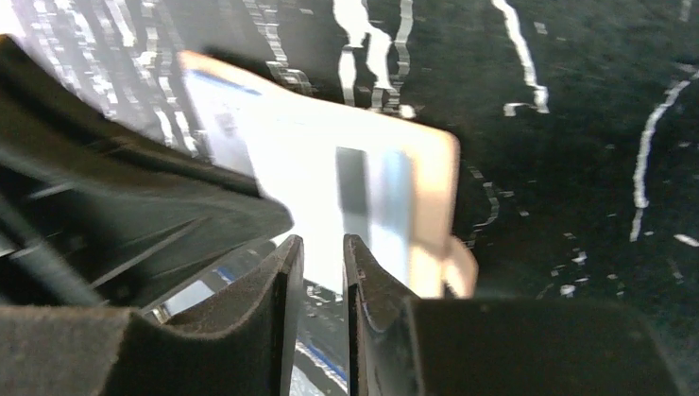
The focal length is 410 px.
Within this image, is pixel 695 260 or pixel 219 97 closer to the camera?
pixel 695 260

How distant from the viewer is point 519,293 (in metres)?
0.137

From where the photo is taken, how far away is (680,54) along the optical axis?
0.079m

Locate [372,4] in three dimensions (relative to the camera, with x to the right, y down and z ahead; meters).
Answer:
(0.007, -0.058, 0.122)

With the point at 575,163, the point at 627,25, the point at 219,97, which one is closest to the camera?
the point at 627,25

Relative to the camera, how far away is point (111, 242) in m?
0.153

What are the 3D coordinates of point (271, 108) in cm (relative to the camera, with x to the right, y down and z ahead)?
(-3.2, -3.6, 16.5)

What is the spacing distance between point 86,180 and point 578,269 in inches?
6.00

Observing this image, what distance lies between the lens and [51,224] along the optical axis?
13.4 centimetres

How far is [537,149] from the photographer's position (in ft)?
0.357

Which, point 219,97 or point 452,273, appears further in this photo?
point 219,97

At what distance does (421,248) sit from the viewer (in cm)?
15.2

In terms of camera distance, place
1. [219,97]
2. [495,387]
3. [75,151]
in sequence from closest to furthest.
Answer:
1. [495,387]
2. [75,151]
3. [219,97]

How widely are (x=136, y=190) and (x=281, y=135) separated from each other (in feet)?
0.191

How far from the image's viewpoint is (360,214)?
162mm

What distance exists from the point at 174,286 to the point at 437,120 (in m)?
0.124

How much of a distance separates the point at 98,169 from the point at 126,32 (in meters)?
0.179

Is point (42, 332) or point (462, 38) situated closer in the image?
point (42, 332)

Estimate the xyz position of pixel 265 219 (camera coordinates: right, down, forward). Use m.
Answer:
(-0.036, 0.009, 0.175)

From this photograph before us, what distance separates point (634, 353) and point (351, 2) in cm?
12.2

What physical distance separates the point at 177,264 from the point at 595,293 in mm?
152

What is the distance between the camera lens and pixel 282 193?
7.28 inches

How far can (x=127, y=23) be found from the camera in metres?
0.257
